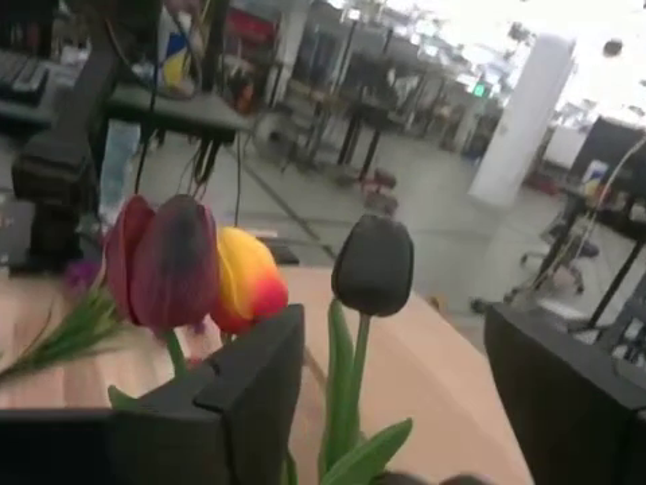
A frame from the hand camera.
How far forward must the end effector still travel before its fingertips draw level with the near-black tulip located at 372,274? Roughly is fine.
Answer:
Along where the gripper points, the separation between its tips and the near-black tulip located at 372,274 is 0.08 meters.
